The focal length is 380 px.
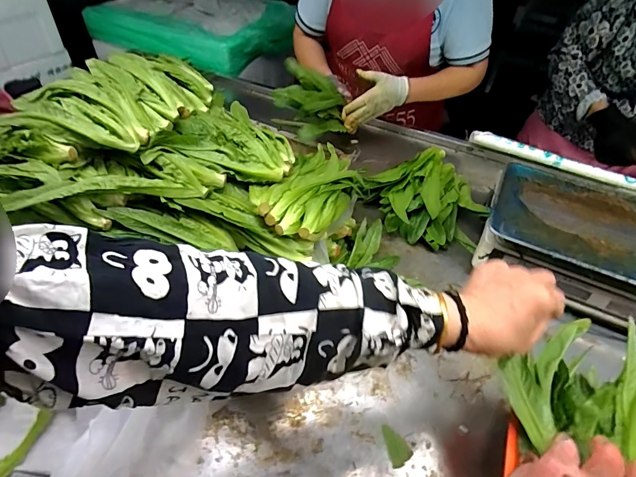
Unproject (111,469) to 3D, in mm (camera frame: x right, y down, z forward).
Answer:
(-231, 258, 421)

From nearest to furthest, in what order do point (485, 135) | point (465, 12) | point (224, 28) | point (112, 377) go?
point (112, 377) < point (465, 12) < point (485, 135) < point (224, 28)

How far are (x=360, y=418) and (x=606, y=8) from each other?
1001mm

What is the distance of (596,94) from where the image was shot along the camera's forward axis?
90.4 centimetres

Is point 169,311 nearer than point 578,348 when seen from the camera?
Yes

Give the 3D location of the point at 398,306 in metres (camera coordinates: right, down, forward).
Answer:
(0.069, 0.059, 0.325)

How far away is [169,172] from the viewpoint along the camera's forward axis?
0.52 meters

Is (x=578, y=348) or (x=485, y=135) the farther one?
(x=485, y=135)

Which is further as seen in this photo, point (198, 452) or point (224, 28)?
point (224, 28)

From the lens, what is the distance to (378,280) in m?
0.35

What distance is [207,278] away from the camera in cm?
26.5

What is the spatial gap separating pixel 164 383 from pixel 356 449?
31.5cm

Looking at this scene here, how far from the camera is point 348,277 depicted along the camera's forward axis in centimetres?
34.0

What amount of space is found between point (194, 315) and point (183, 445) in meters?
0.30

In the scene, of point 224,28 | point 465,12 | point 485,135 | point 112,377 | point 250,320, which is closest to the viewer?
point 112,377

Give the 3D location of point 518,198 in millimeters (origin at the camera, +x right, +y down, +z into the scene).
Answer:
(366, -74, 689)

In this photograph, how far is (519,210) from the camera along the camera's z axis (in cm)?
66.5

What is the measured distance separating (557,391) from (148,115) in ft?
2.05

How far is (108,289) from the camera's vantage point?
0.22 m

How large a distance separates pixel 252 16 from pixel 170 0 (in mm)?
272

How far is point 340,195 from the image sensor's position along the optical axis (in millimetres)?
611

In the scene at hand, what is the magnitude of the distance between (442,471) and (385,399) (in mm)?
107

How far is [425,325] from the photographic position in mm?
333
